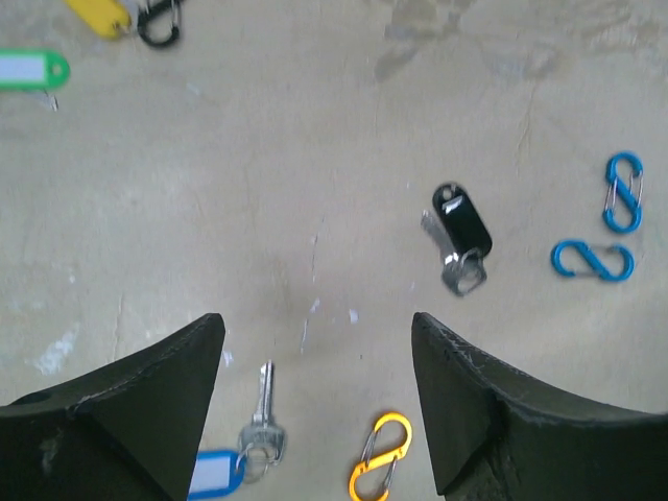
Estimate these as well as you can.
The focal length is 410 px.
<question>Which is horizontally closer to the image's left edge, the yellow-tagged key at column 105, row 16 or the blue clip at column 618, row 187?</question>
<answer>The yellow-tagged key</answer>
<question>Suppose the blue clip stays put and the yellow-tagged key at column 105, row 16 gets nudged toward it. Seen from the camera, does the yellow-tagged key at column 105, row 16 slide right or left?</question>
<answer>Right</answer>
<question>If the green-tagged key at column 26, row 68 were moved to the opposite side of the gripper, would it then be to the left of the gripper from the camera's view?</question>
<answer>No</answer>
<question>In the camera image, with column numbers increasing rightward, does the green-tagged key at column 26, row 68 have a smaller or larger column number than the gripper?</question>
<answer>Smaller</answer>
